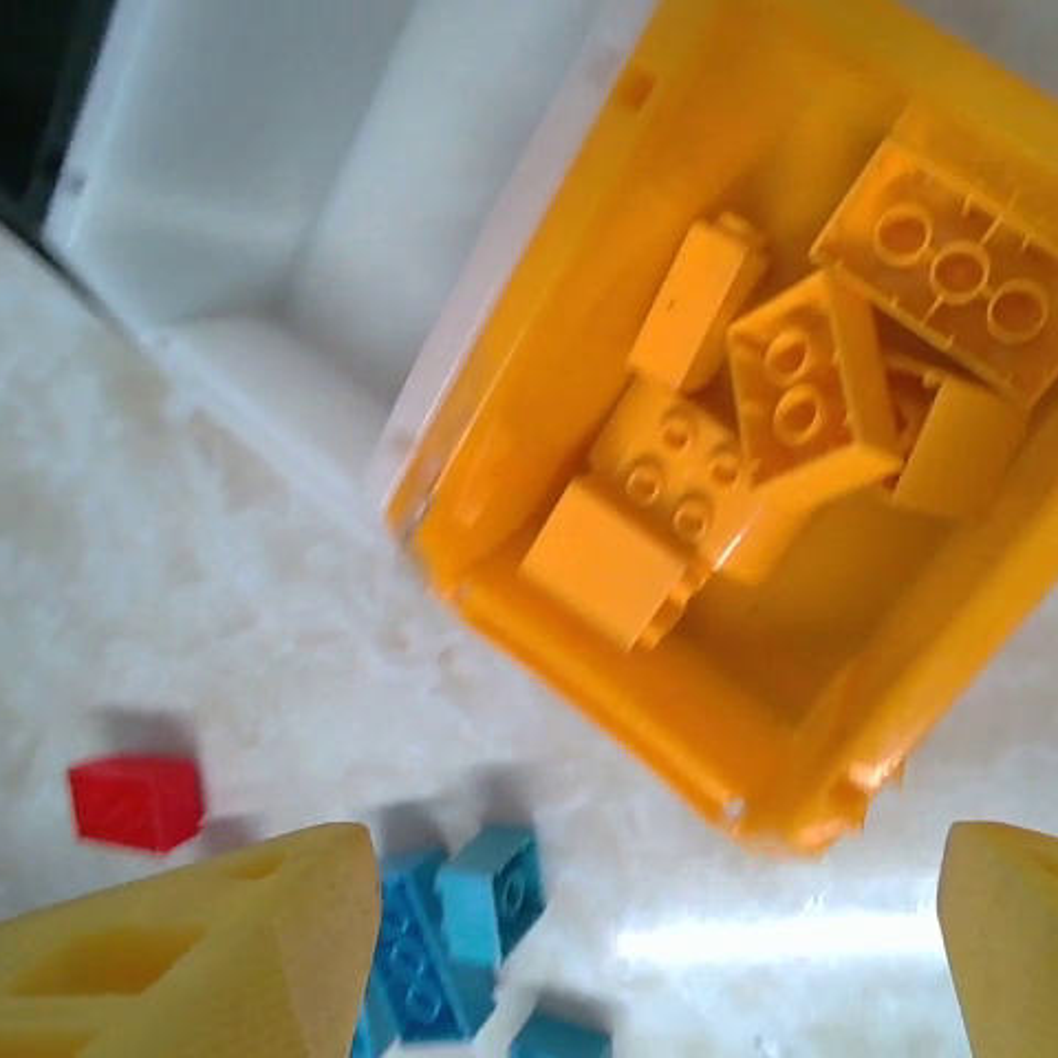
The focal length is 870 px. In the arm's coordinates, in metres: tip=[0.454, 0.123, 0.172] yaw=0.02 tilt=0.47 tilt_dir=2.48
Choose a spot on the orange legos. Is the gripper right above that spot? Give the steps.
Orange legos: pixel (794, 397)
Going straight down, the gripper lands at: (864, 577)
Gap right in the image ≈ -0.013 m
Gap up in the image ≈ 0.049 m
Image right, in the arm's axes = (cos(yaw), sin(yaw)) = (cos(0.02), sin(0.02)) = (1.000, 0.020)
Image up, in the arm's axes = (-sin(yaw), cos(yaw)) = (-0.020, 1.000)
Move = gap right × image right + gap up × image up = -0.013 × (1.000, 0.020) + 0.049 × (-0.020, 1.000) = (-0.014, 0.049) m
New position = tip + move = (0.454, 0.123) + (-0.014, 0.049) = (0.440, 0.172) m
Distance to move = √((-0.014)² + 0.049²) = 0.051 m
Lined up (within 0.02 m)? 0.051 ≥ 0.02, so no
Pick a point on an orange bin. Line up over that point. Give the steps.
Orange bin: pixel (536, 311)
Going straight down, the gripper lands at: (864, 577)
Gap right in the image ≈ -0.058 m
Gap up in the image ≈ 0.067 m
Image right, in the arm's axes = (cos(yaw), sin(yaw)) = (cos(0.02), sin(0.02)) = (1.000, 0.020)
Image up, in the arm's axes = (-sin(yaw), cos(yaw)) = (-0.020, 1.000)
Move = gap right × image right + gap up × image up = -0.058 × (1.000, 0.020) + 0.067 × (-0.020, 1.000) = (-0.059, 0.066) m
New position = tip + move = (0.454, 0.123) + (-0.059, 0.066) = (0.395, 0.189) m
Distance to move = √((-0.059)² + 0.066²) = 0.089 m
Lined up before moving (within 0.02 m)? 0.089 ≥ 0.02, so no
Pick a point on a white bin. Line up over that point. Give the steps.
White bin: pixel (254, 210)
Going straight down, the gripper lands at: (864, 577)
Gap right in the image ≈ -0.176 m
Gap up in the image ≈ 0.106 m
Image right, in the arm's axes = (cos(yaw), sin(yaw)) = (cos(0.02), sin(0.02)) = (1.000, 0.020)
Image up, in the arm's axes = (-sin(yaw), cos(yaw)) = (-0.020, 1.000)
Move = gap right × image right + gap up × image up = -0.176 × (1.000, 0.020) + 0.106 × (-0.020, 1.000) = (-0.178, 0.102) m
New position = tip + move = (0.454, 0.123) + (-0.178, 0.102) = (0.276, 0.225) m
Distance to move = √((-0.178)² + 0.102²) = 0.205 m
Lined up before moving (within 0.02 m)? 0.205 ≥ 0.02, so no
